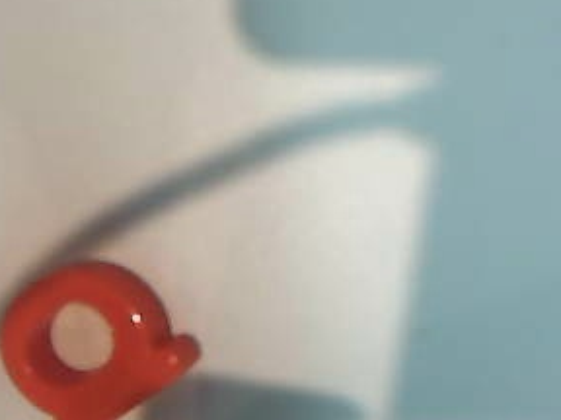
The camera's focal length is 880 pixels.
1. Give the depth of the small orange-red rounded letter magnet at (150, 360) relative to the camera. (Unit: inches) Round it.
The depth is 4 inches.
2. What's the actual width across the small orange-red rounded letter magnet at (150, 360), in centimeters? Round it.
Around 2 centimeters, I'd say.
